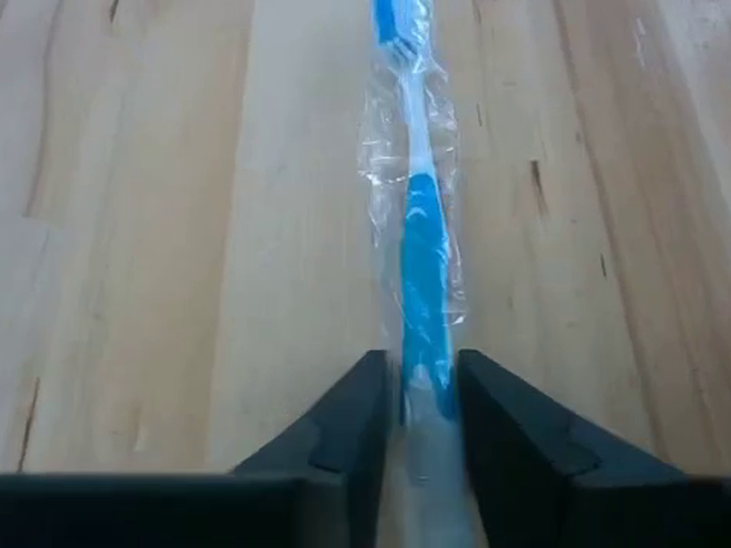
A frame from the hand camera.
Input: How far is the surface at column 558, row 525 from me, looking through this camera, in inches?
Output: about 2.3 in
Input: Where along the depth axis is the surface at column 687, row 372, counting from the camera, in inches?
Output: about 4.0 in
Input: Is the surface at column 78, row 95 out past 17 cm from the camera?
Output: no
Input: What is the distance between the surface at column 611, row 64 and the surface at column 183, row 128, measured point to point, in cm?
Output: about 11.6 cm
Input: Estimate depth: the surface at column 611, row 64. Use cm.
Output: about 13.3 cm
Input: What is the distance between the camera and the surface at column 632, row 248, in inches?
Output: about 4.4 in
